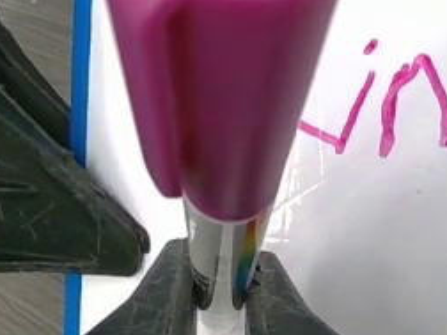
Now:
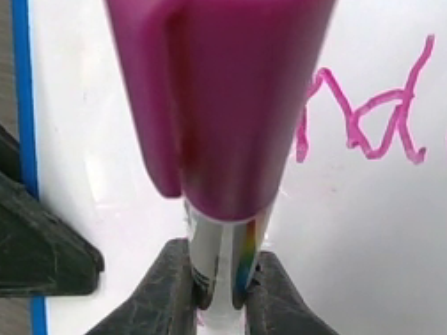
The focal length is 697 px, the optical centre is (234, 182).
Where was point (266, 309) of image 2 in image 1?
on the gripper
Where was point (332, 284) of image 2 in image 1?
[404, 294]
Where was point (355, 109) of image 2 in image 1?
out of view
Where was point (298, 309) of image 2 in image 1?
on the gripper
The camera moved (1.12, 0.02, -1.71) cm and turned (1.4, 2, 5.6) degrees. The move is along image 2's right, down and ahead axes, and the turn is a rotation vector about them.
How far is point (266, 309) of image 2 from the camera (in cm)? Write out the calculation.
Match in image 1: it moves with the camera, so can't triangulate
Estimated depth ≈ 10.6 cm
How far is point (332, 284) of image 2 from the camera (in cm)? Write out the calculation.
Match in image 1: (404, 294)
Lens distortion: small
Corrected for the turn = (404, 294) rotated by (-1.4, -2, -5.6) degrees = (390, 295)
Shift in x = 390 - 332 = 58 px
Pixels from centre = 390 - 234 = 156 px
Depth = (focal length · move right - pixels from centre · move ahead) / shift = (697 · 1.12 - 156 · (-1.71)) / 58 = (780.64 - (-266.76)) / 58 = 1047.4 / 58 = 18.1 cm
